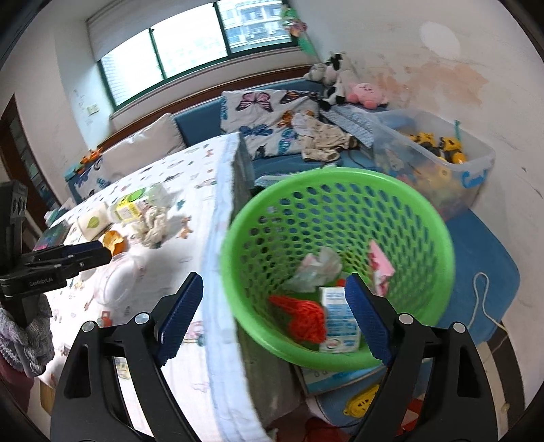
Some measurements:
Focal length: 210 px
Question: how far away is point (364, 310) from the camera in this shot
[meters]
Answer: 0.083

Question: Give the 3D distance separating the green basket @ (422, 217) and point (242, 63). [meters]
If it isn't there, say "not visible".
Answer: 1.969

